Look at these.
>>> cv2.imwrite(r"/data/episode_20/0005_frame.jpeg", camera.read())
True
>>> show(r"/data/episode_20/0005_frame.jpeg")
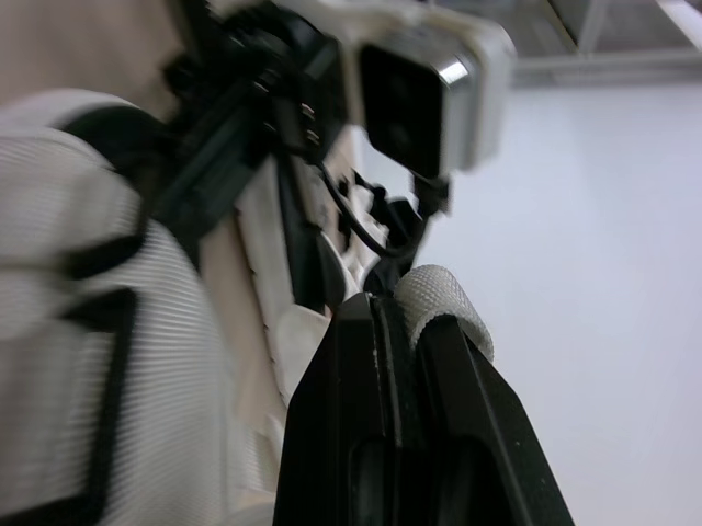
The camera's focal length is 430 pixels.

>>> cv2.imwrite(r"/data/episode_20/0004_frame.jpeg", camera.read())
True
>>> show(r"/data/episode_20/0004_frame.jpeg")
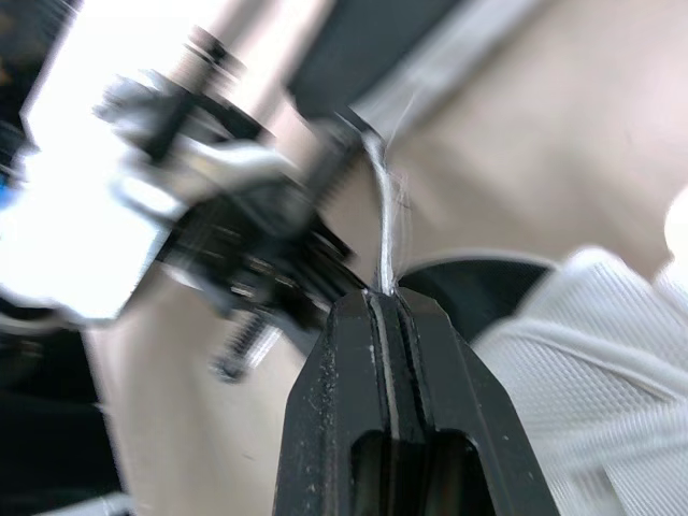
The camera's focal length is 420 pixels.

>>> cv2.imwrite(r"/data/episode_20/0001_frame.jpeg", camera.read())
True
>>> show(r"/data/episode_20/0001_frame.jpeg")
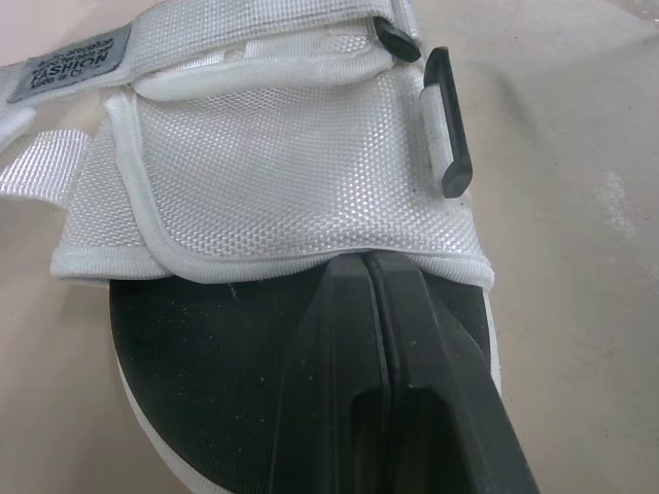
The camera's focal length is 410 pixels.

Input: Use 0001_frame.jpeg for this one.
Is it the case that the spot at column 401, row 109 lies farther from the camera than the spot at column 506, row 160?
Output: no
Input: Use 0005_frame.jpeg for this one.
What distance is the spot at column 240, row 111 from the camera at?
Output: 12.8 cm
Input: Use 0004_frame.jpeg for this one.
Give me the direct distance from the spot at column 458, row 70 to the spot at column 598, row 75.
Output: 5.4 cm
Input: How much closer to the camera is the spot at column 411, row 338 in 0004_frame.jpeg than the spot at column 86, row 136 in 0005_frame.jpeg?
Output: 3.1 cm
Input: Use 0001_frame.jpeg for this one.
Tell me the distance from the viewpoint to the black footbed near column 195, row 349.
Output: 9.7 cm
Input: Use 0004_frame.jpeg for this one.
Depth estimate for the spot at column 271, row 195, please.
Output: 13.9 cm
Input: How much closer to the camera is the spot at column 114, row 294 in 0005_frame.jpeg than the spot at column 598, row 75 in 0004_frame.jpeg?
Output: 8.2 cm
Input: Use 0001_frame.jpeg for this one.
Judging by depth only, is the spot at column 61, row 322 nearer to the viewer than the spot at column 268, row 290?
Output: no
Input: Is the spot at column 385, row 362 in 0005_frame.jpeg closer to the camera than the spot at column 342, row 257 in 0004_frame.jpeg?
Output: yes
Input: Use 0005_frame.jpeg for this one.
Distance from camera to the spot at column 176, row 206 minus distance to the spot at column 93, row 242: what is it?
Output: 2.4 cm
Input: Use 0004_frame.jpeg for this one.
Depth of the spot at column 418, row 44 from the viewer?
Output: 15.8 cm
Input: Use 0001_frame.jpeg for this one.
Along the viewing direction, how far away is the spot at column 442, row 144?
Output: 9.6 cm
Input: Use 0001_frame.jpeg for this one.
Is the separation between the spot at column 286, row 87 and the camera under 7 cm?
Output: no
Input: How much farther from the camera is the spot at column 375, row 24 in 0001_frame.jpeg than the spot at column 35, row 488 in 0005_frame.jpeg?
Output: 4.1 cm
